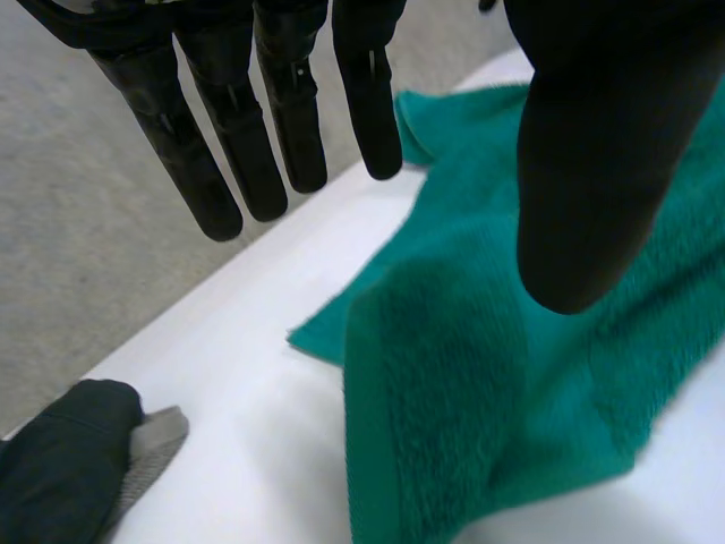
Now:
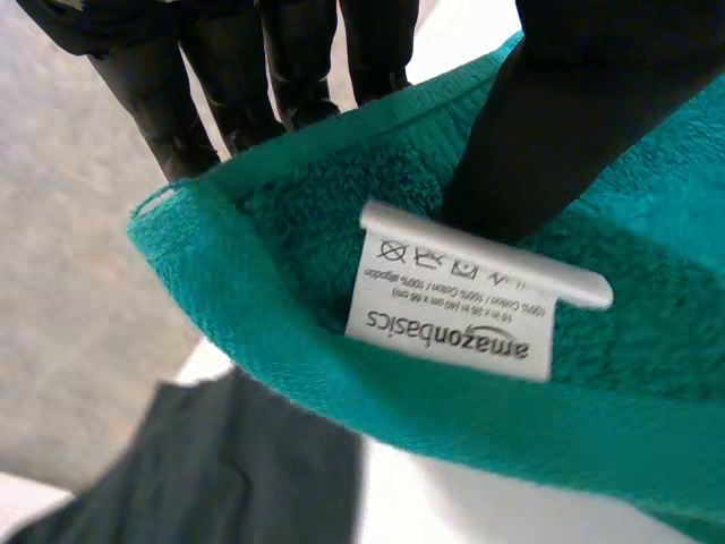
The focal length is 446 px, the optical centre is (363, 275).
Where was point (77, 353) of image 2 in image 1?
out of view
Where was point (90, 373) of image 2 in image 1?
out of view
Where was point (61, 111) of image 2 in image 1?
out of view
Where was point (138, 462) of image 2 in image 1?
out of view
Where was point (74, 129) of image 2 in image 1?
out of view
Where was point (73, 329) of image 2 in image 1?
out of view
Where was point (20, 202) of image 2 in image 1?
out of view
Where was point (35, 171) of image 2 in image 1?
out of view
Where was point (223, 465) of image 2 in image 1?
out of view
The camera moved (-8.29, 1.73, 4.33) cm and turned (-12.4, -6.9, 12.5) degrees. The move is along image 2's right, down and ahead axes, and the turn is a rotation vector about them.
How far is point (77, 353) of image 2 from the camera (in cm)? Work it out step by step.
In image 1: out of view, so can't triangulate
Estimated depth: about 53.5 cm
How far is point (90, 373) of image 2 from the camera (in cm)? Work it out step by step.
In image 1: out of view, so can't triangulate
Estimated depth: about 54.6 cm
